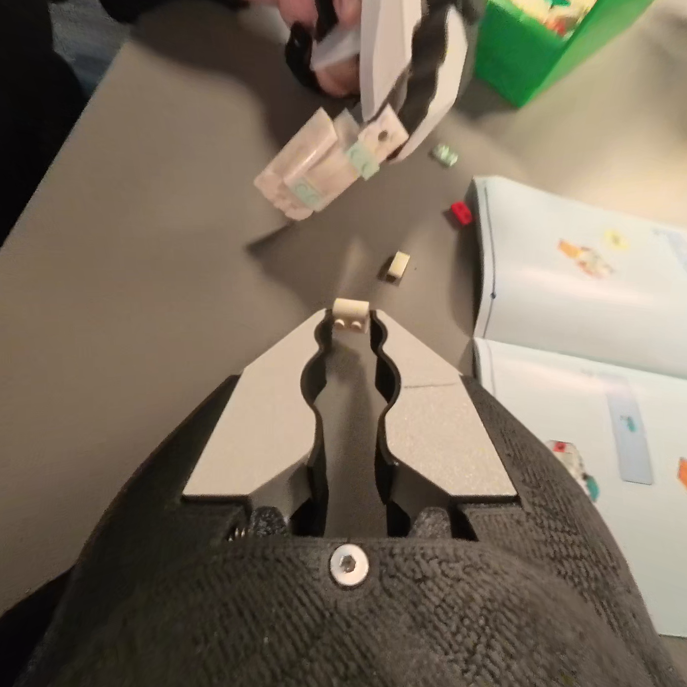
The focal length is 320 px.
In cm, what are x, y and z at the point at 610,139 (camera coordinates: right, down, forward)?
(22.4, -17.2, 26.3)

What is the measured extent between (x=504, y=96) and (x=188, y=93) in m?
0.240

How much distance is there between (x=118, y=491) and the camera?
0.432 feet

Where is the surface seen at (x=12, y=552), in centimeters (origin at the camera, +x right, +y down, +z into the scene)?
(-12.0, 7.6, 12.1)

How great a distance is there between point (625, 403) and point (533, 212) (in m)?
0.130

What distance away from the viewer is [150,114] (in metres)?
0.201

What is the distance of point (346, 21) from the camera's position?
145 mm

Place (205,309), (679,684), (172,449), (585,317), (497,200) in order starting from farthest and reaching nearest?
(497,200) → (585,317) → (205,309) → (172,449) → (679,684)

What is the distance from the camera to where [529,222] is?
0.206m

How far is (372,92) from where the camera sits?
12.4 cm

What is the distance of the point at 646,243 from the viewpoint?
8.59 inches

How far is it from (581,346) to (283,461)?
0.190m

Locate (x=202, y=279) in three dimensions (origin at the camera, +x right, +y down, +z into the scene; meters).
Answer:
(-0.073, -0.033, 0.168)

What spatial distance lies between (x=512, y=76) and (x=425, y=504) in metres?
0.312

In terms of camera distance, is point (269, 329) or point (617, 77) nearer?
point (269, 329)

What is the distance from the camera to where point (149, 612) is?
0.152 feet

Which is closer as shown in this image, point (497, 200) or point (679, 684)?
point (679, 684)

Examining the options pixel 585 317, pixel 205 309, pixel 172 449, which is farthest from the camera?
pixel 585 317

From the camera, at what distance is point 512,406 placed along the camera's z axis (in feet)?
0.518

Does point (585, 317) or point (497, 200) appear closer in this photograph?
point (585, 317)

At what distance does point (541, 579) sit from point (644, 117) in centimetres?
41.3

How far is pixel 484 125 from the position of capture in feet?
0.804

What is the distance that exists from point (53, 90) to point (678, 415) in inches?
17.80
